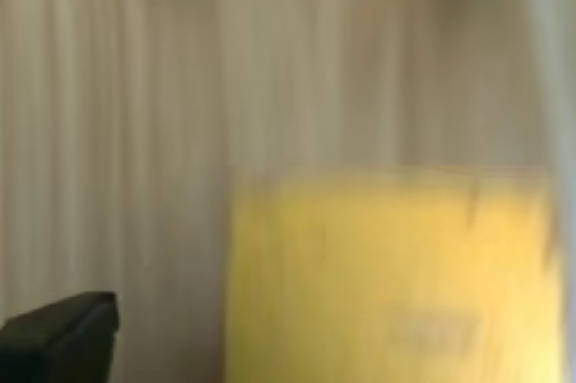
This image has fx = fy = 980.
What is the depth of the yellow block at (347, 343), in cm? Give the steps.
Real size ≈ 5.1 cm
Edge pixels: (228, 343), (564, 343)
Size in pixels = 564 - 228 = 336 px
Distance = focal length * real size / size in pixels = 980 * 5.1 / 336 = 14.9 cm
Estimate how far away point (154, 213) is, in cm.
24.1
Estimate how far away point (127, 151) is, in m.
0.245
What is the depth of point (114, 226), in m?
0.241
